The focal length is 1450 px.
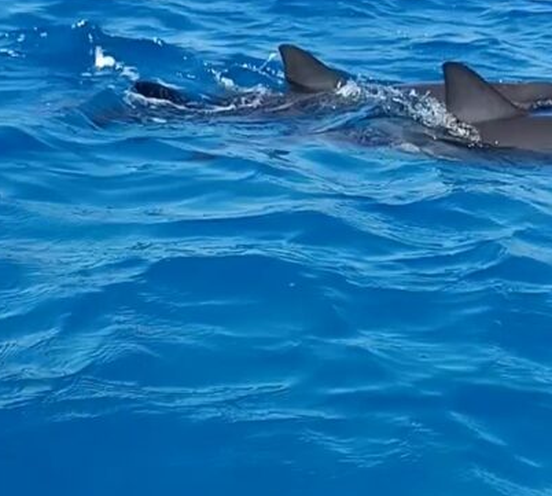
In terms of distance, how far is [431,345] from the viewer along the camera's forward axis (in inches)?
254

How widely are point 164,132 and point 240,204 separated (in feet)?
4.84

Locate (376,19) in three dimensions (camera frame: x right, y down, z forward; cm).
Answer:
(94, -213, 1356)

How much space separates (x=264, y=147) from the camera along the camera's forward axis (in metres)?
9.32

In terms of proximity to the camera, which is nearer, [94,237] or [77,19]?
[94,237]

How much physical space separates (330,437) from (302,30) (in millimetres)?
7888

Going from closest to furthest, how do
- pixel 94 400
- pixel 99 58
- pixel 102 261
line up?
pixel 94 400 < pixel 102 261 < pixel 99 58

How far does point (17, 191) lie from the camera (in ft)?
27.1

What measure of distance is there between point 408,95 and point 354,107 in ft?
1.53

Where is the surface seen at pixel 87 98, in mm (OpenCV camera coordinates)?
(-1338, -1061, 10327)

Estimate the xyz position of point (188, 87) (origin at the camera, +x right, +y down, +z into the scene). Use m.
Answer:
(-0.67, -1.23, 11.15)

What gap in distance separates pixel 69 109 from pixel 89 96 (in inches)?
16.1

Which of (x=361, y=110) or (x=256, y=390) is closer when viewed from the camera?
(x=256, y=390)

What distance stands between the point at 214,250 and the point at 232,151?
73.3 inches

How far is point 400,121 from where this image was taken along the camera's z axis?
9838mm

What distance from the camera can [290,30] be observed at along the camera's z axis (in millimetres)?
13039

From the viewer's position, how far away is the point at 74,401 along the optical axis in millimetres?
5839

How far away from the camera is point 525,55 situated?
1255 centimetres

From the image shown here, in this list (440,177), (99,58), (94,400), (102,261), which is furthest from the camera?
(99,58)

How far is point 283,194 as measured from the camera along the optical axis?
8.40 meters

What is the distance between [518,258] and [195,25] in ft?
20.3

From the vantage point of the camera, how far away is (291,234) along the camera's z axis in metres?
7.77

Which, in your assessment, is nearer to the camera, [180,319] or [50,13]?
[180,319]
